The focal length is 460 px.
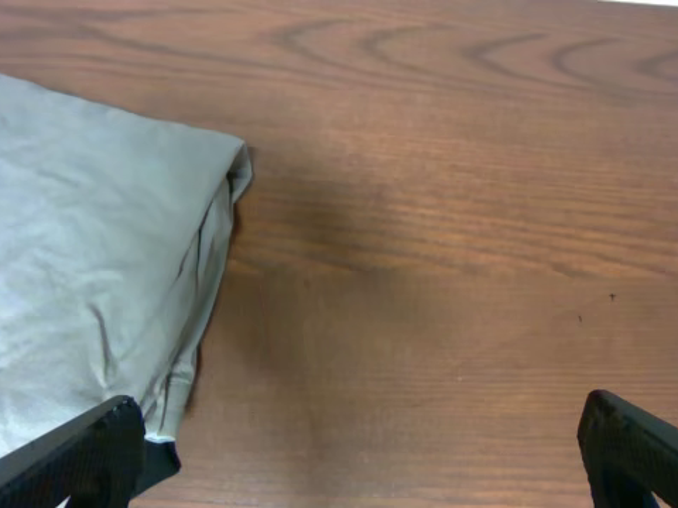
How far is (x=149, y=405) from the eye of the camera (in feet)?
0.874

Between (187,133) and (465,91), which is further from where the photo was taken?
(465,91)

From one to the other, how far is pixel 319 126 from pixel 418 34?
0.540 ft

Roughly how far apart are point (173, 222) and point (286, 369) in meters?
0.129

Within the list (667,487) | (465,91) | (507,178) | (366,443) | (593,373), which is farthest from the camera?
(465,91)

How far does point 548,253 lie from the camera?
38.9cm

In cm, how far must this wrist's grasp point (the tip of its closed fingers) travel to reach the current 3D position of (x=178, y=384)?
23.0

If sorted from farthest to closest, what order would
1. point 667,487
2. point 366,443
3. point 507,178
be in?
1. point 507,178
2. point 366,443
3. point 667,487

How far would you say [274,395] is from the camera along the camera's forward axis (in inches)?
12.78

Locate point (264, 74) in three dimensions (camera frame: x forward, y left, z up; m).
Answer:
(0.443, 0.071, 0.173)

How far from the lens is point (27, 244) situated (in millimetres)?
272

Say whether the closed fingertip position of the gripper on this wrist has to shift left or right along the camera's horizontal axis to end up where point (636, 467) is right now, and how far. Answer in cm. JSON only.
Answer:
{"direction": "right", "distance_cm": 4.6}

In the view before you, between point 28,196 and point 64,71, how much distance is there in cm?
20.2

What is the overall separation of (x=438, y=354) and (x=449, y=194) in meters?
0.144

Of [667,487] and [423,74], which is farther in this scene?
[423,74]

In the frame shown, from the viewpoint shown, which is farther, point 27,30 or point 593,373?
point 27,30

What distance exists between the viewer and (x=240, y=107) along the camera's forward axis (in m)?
0.424

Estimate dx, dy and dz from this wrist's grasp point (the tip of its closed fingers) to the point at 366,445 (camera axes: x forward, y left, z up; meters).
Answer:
(0.221, -0.017, -0.098)

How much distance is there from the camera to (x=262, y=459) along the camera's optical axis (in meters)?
0.307

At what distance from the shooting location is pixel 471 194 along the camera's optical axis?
1.334 ft

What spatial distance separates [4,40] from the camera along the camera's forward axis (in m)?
0.433

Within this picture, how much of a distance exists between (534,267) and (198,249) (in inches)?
10.61

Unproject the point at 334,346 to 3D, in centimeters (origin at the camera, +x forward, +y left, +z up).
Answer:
(34.2, 0.3, -6.9)

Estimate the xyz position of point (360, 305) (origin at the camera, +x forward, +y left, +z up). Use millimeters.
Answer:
(356, -17, -40)

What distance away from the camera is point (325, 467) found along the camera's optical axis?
0.308m

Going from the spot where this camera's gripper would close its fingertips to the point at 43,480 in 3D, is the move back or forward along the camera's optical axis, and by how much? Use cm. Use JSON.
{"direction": "back", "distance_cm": 2.3}

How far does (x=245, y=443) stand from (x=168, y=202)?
0.553ft
